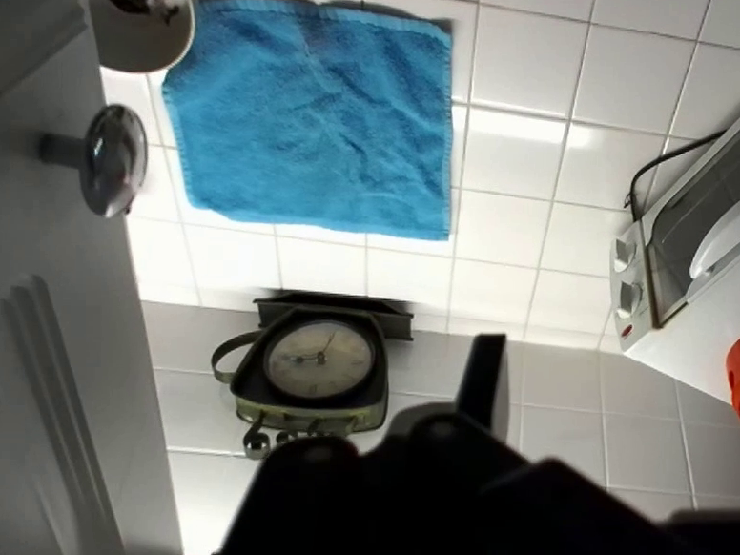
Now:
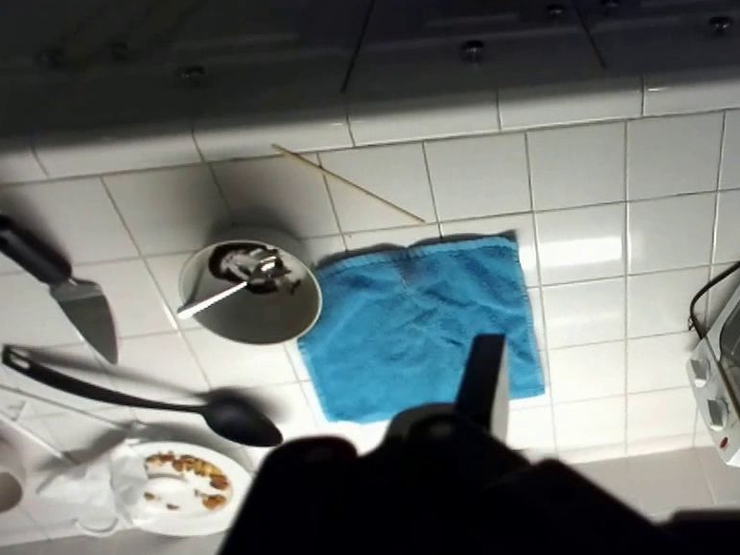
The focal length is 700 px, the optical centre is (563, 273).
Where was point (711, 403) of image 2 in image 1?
[625, 287]
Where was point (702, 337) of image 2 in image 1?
[636, 219]
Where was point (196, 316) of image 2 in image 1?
hidden
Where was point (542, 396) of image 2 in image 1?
[444, 243]
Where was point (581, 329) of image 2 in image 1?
[504, 174]
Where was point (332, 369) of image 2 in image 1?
[204, 140]
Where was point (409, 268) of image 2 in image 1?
[315, 30]
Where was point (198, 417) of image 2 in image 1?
hidden
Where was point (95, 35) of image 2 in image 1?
out of view
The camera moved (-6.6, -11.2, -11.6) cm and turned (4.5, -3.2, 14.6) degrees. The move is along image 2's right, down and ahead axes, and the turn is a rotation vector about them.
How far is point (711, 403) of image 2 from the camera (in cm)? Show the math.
Match in image 1: (625, 287)
Lens distortion: small
Without the rotation = (625, 287) rotated by (-4.5, 3.2, -14.6) degrees = (673, 321)
Parallax in y = 321 - 403 = -82 px
Pixels from centre = 321 - 273 = 48 px
Depth = (focal length * move down - pixels from centre * move ahead) / parallax = (700 * (-11.2) - 48 * (-11.6)) / (-82) = (-7840 - (-556.8)) / (-82) = -7283.2 / (-82) = 88.8 cm
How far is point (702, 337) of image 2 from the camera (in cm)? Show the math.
Match in image 1: (636, 219)
Lens distortion: small
Without the rotation = (636, 219) rotated by (-4.5, 3.2, -14.6) degrees = (666, 252)
Parallax in y = 252 - 337 = -85 px
Pixels from centre = 252 - 273 = -21 px
Depth = (focal length * move down - pixels from centre * move ahead) / parallax = (700 * (-11.2) - (-21) * (-11.6)) / (-85) = (-7840 - 243.6) / (-85) = -8083.6 / (-85) = 95.1 cm
